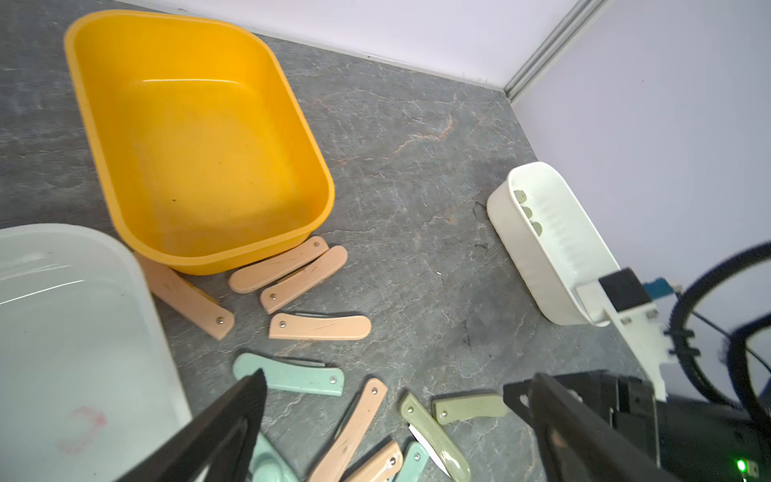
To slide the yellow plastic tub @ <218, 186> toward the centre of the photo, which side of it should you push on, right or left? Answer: Left.
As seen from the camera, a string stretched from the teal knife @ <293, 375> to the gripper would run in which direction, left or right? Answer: Right.
